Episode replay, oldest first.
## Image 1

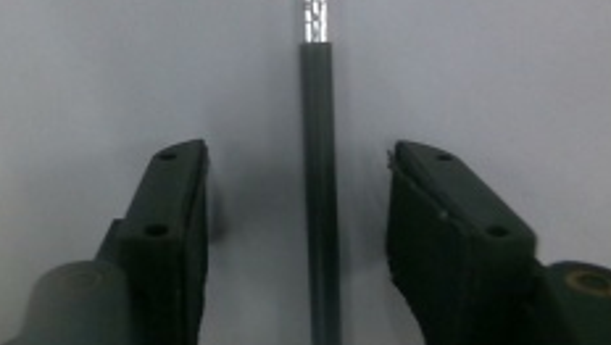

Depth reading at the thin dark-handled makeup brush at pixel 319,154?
107 millimeters
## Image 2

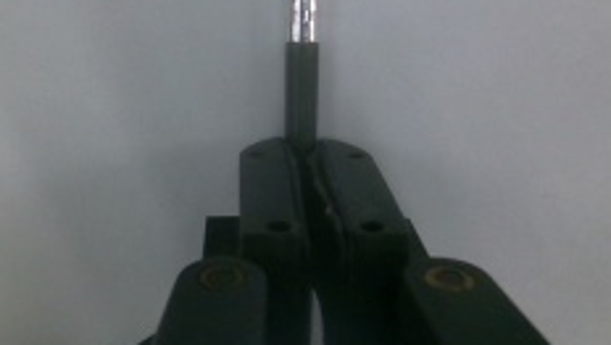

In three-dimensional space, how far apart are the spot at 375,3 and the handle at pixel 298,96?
21 millimeters
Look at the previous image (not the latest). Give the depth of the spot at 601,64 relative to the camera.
109 millimeters
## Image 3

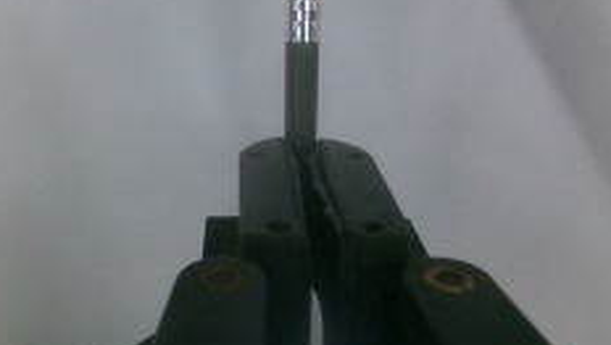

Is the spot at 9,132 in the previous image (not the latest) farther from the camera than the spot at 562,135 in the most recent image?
no
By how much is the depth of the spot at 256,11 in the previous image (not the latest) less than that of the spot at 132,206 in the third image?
43 millimeters
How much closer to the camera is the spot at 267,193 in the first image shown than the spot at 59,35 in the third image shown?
34 millimeters
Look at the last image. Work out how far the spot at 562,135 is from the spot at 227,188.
86 millimeters
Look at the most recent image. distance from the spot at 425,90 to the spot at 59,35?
97 millimeters
